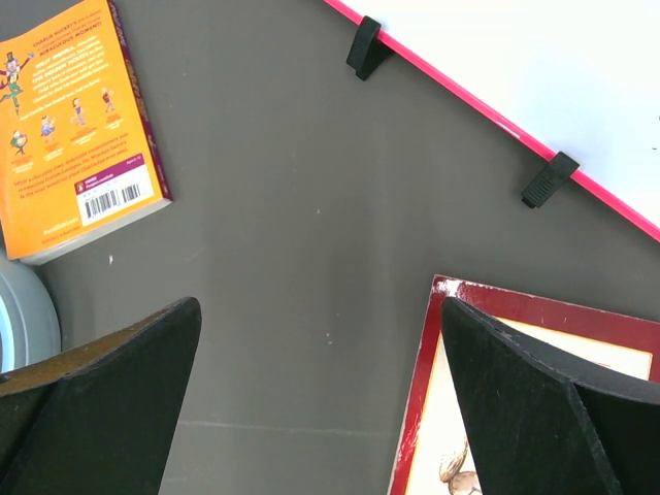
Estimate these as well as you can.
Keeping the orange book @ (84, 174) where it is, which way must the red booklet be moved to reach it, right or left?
left
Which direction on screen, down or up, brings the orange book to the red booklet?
down
